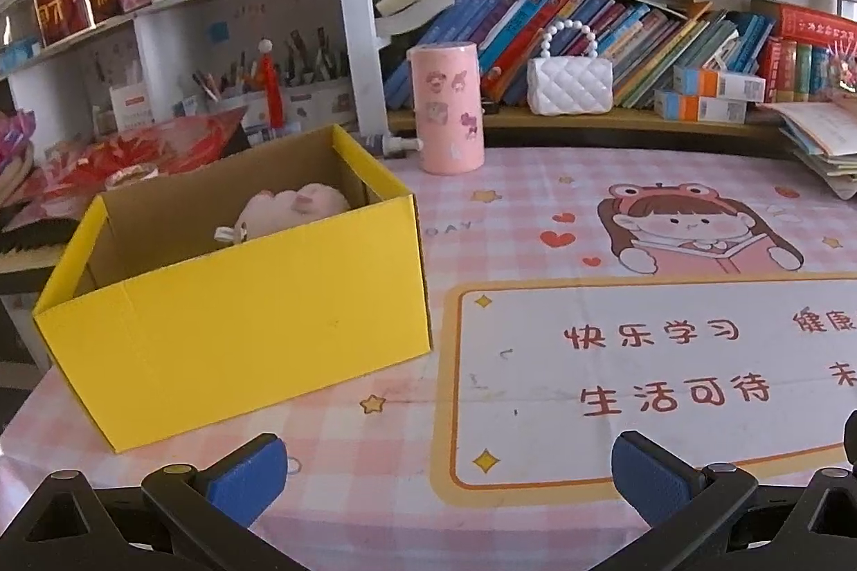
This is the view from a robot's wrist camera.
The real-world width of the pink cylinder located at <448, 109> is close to 8.6 cm.
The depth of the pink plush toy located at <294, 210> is 38.9 cm.
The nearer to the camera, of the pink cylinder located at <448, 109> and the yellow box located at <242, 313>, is the yellow box.
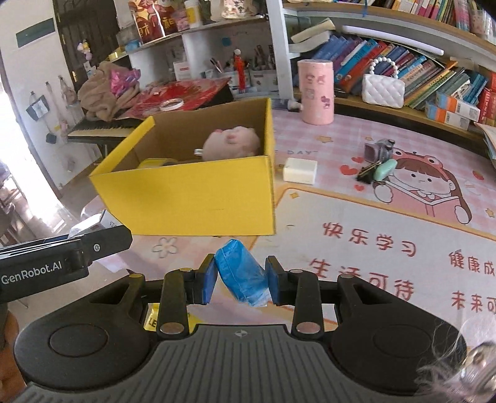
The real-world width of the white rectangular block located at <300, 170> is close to 5.5 cm.
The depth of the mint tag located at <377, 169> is 33.5 cm.
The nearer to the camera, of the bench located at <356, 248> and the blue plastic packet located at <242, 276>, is the blue plastic packet.
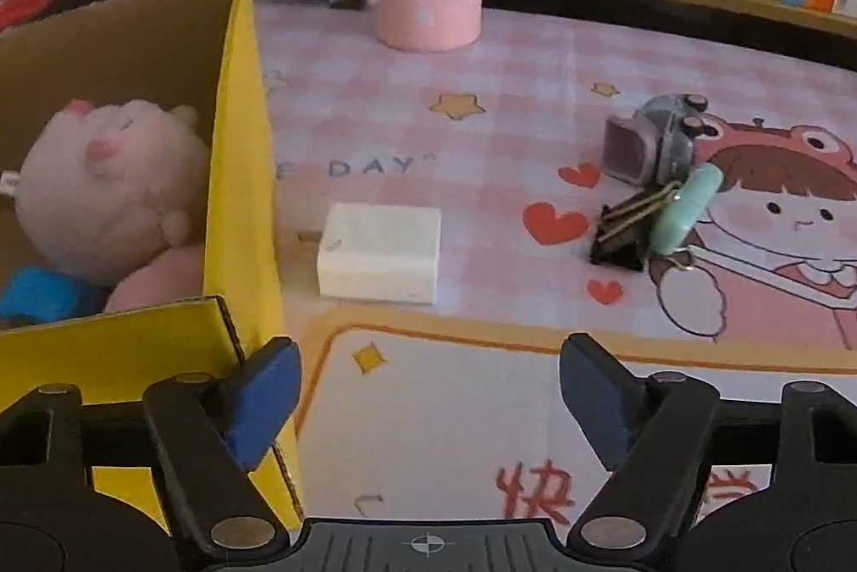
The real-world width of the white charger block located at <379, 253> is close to 5.2 cm.
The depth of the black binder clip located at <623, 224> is 29.6 cm.
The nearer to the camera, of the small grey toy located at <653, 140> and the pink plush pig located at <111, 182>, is the pink plush pig.
